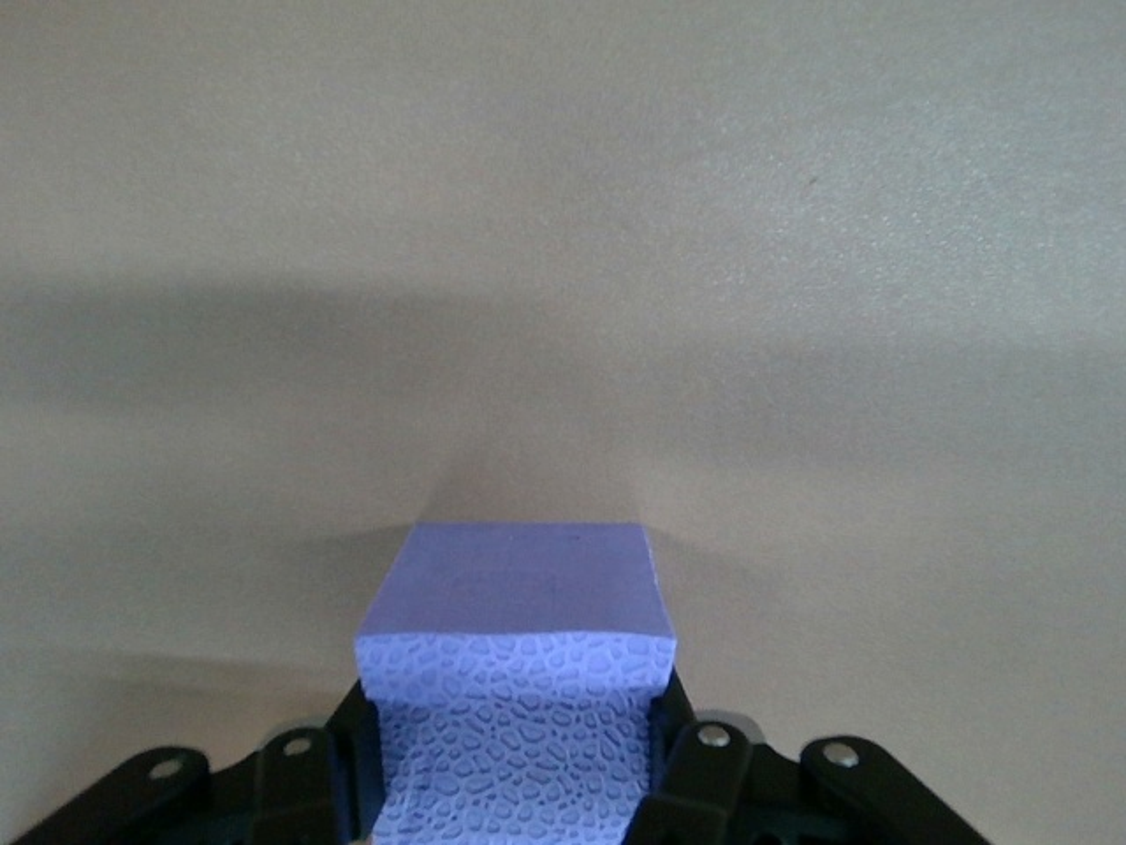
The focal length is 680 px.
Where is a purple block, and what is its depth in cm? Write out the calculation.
Position in the image: (518, 643)
Edges: (363, 683), (665, 683)
Size in the image = 665 − 363 = 302 px
Physical size ≈ 5.7 cm
Depth = focal length × physical size ÷ size in the image = 680 × 5.7 ÷ 302 = 12.8 cm
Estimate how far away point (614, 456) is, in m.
0.175
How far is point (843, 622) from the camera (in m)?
0.185
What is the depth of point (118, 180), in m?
0.162
